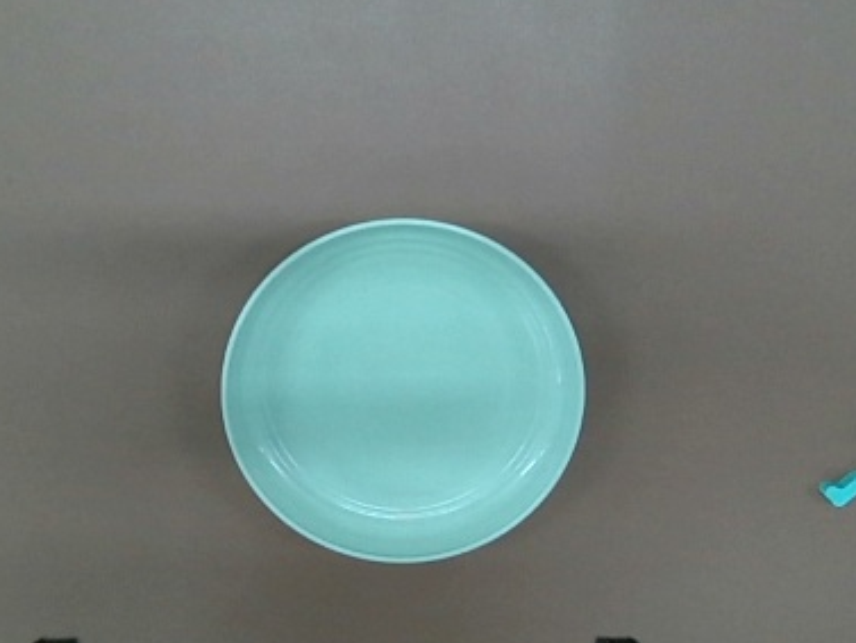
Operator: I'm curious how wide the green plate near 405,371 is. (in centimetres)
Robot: roughly 20 centimetres
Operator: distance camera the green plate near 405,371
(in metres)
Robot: roughly 0.50 metres
